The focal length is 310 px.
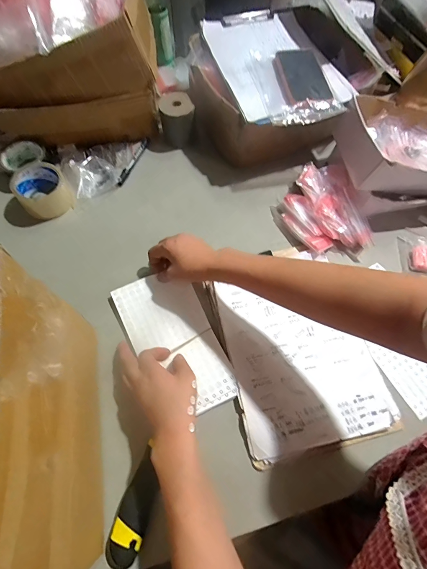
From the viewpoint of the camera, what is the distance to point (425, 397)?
1.530 feet

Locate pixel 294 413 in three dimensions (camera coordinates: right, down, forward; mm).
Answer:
(118, 189, 448)

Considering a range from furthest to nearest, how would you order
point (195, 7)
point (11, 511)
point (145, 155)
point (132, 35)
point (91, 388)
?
point (195, 7) → point (145, 155) → point (132, 35) → point (91, 388) → point (11, 511)

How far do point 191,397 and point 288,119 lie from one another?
0.469 meters

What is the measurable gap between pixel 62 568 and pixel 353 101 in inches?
29.44

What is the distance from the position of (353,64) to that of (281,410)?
0.725 m

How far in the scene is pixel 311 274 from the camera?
349mm

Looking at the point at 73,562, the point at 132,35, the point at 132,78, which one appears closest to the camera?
the point at 73,562

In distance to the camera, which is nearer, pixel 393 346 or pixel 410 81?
pixel 393 346

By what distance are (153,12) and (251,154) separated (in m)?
0.405

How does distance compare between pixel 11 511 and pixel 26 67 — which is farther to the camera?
pixel 26 67

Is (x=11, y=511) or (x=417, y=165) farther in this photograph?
(x=417, y=165)

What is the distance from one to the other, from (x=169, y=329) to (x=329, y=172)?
1.367 ft

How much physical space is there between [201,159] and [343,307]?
1.604ft

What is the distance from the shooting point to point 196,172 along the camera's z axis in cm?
63.7

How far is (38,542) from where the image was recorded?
0.817ft

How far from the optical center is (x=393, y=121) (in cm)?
61.7

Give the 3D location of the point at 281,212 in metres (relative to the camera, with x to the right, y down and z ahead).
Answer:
(0.130, -0.139, 0.589)

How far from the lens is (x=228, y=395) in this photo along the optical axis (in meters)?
0.452

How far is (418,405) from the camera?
1.522 feet

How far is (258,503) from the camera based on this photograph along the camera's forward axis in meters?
0.408

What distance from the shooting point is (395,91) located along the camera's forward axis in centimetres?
79.3

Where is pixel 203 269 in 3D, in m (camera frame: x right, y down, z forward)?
(-0.015, -0.021, 0.437)
